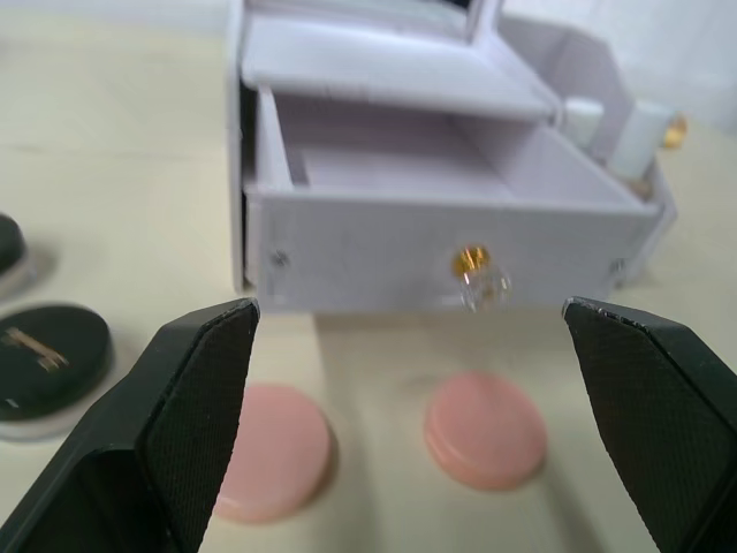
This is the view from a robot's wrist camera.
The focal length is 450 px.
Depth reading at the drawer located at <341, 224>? 147 millimetres
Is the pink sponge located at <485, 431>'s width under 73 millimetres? yep
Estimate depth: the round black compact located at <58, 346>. 185 millimetres
